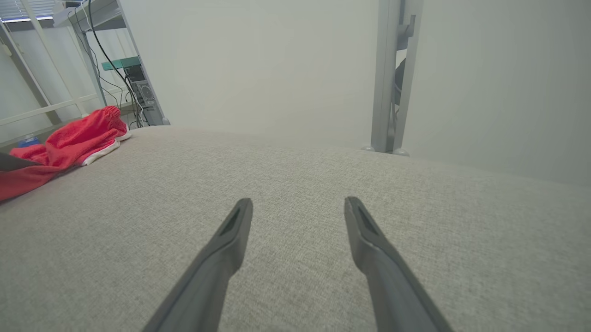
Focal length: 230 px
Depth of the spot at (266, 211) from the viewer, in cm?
17.4 cm
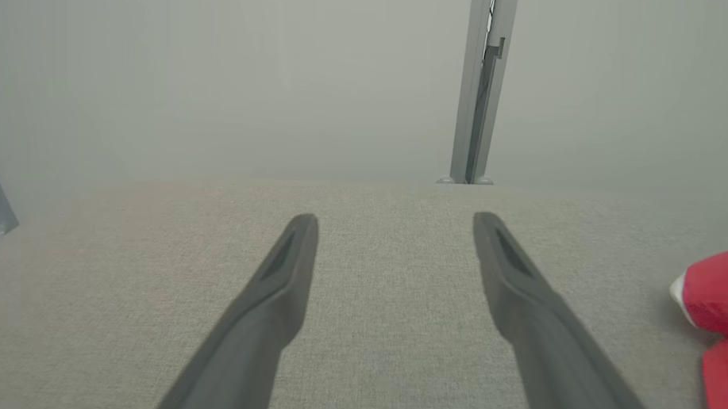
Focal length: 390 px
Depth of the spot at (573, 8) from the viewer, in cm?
59.0 cm
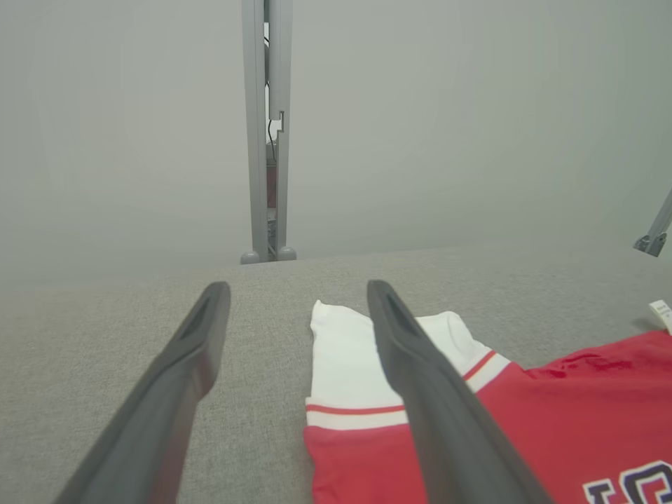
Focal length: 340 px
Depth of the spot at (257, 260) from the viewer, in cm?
70.1 cm
